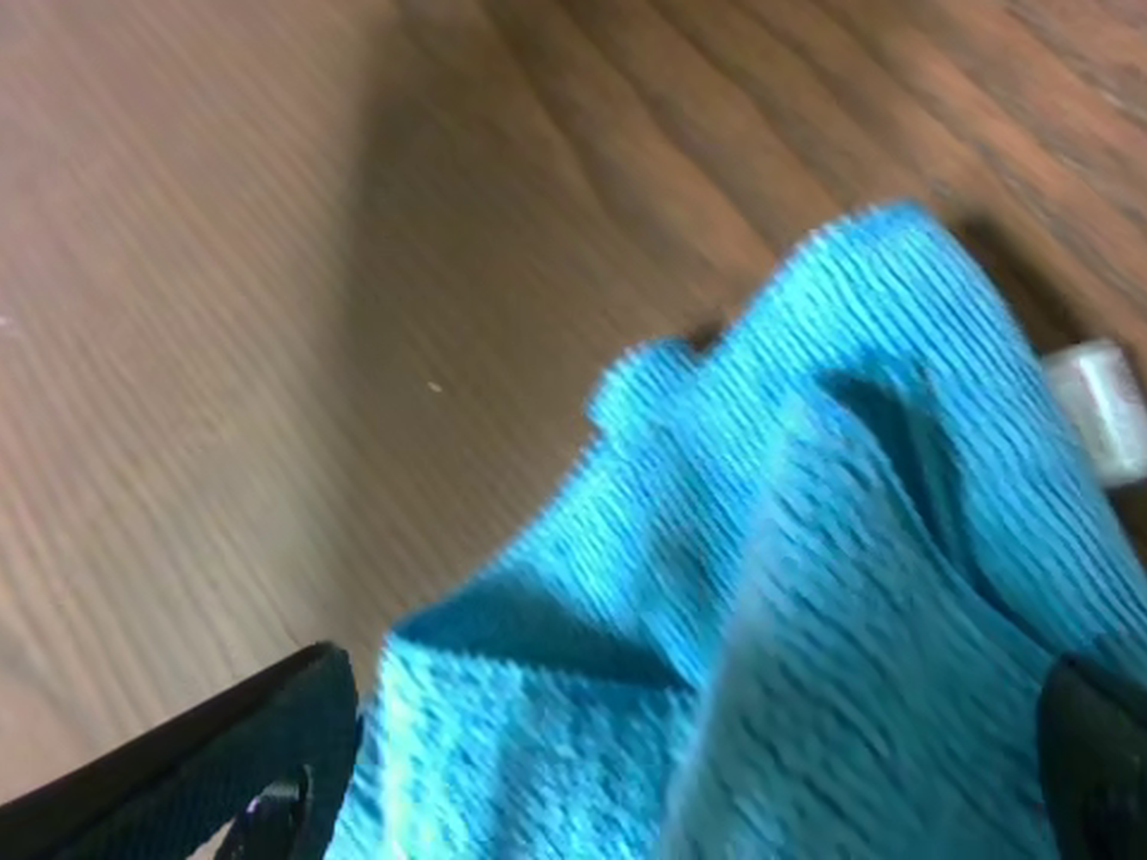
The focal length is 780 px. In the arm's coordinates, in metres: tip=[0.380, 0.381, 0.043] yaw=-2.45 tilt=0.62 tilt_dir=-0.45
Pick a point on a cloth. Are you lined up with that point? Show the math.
Cloth: pixel (727, 672)
Where the gripper would land, going straight down: (700, 702)
Offset right in the image ≈ 0.003 m
Offset up in the image ≈ 0.004 m
Image right, in the arm's axes = (cos(yaw), sin(yaw)) = (cos(-2.45), sin(-2.45)) = (-0.770, -0.638)
Image up, in the arm's axes = (-sin(yaw), cos(yaw)) = (0.638, -0.770)
Move = offset right × image right + offset up × image up = 0.003 × (-0.770, -0.638) + 0.004 × (0.638, -0.770) = (0.000, -0.005) m
Goal = tip + move = (0.380, 0.381) + (0.000, -0.005) = (0.380, 0.376) m
Length of the move = √(0.000² + (-0.005)²) = 0.005 m
Lined up (within 0.02 m)? 0.005 < 0.02, so yes
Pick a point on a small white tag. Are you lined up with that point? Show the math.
Small white tag: pixel (1093, 383)
Where the gripper would land, going straight down: (700, 702)
Offset right in the image ≈ 0.056 m
Offset up in the image ≈ 0.047 m
Image right, in the arm's axes = (cos(yaw), sin(yaw)) = (cos(-2.45), sin(-2.45)) = (-0.770, -0.638)
Image up, in the arm's axes = (-sin(yaw), cos(yaw)) = (0.638, -0.770)
Move = offset right × image right + offset up × image up = 0.056 × (-0.770, -0.638) + 0.047 × (0.638, -0.770) = (-0.013, -0.072) m
Goal = tip + move = (0.380, 0.381) + (-0.013, -0.072) = (0.367, 0.309) m
Length of the move = √((-0.013)² + (-0.072)²) = 0.073 m
Lined up (within 0.02 m)? 0.073 ≥ 0.02, so no
